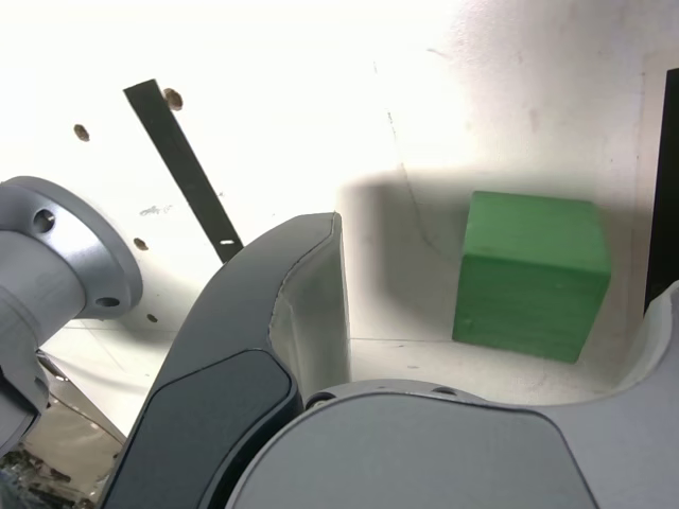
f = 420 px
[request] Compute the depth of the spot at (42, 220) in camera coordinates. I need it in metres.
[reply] 0.23 m.
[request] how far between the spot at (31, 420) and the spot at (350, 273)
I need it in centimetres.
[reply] Close to 19 cm.
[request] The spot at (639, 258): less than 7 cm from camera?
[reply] No
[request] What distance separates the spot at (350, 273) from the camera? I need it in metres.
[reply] Depth: 0.20 m.
